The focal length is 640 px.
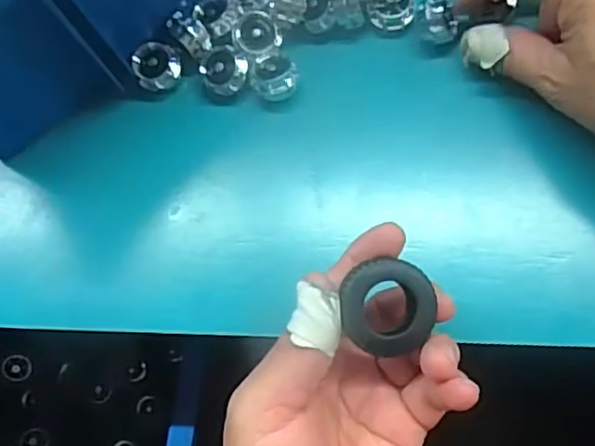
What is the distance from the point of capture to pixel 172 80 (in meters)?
0.354

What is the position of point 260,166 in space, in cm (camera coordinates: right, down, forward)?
(-1.9, -2.9, 34.2)

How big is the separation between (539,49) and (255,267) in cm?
17.0

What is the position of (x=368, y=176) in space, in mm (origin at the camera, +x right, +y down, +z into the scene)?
(36, -24, 331)

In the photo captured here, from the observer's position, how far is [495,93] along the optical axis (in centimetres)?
33.1

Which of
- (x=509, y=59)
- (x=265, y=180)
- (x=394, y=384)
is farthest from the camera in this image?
(x=265, y=180)

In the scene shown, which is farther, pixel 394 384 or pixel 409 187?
pixel 409 187

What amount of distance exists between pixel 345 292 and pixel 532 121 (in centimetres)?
15.0

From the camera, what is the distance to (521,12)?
33.3 centimetres

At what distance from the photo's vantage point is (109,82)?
0.351 meters

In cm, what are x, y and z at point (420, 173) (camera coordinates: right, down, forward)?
(6.3, -2.5, 32.9)

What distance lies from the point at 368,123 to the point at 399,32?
55 mm

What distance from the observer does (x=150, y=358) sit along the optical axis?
52.3cm

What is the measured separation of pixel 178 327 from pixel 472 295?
14.3cm

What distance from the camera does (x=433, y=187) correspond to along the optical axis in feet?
1.066

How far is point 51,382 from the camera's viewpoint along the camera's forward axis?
1.783ft

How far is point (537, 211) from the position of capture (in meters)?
0.308

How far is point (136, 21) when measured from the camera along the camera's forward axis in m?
0.361

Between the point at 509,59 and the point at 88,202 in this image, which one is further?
the point at 88,202

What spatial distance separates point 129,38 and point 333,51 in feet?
0.354

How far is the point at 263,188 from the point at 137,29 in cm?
11.0

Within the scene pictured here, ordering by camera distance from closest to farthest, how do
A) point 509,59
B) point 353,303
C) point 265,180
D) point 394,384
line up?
point 353,303, point 394,384, point 509,59, point 265,180

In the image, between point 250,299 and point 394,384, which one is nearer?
point 394,384
